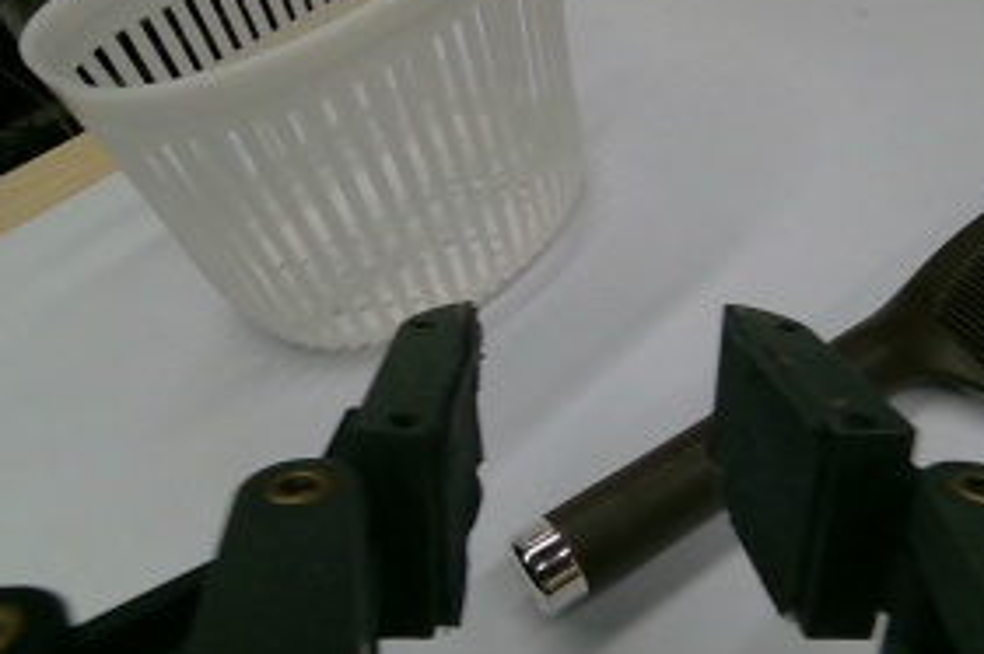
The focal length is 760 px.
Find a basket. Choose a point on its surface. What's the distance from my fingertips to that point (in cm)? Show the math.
Where the fingertips would meet: at (614, 381), depth ≈ 11.2 cm
Basket: at (320, 96), depth ≈ 15.6 cm
Forward = object depth - fingertip depth = 15.6 - 11.2 = 4.4 cm
Right of the fingertips ≈ -5.6 cm
Down from the fingertips ≈ -5.8 cm
Straight-line distance = sqrt(forward^2 + right^2 + down^2) = sqrt(4.4^2 + (-5.6)^2 + (-5.8)^2) = 9.2 cm
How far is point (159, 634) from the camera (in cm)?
6.8
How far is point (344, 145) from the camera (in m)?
0.168
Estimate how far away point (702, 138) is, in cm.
25.9
